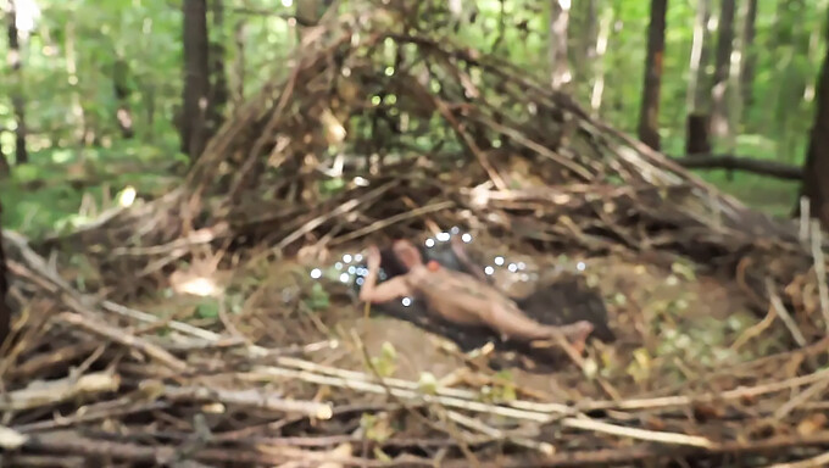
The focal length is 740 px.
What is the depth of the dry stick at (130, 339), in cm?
221.3
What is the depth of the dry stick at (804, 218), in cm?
314.1
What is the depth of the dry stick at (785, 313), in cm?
262.9
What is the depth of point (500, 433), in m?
1.915
